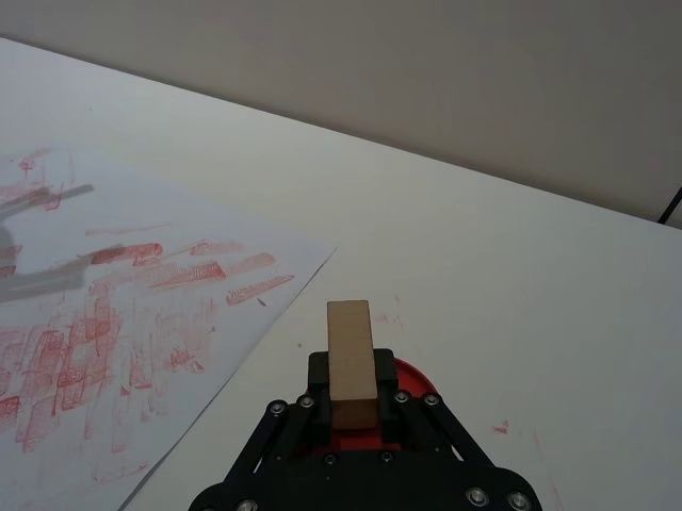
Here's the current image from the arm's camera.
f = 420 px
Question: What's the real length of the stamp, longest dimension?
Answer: roughly 0.050 m

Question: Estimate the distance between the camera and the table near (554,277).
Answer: roughly 0.271 m

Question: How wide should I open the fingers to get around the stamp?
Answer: roughly 0.017 m

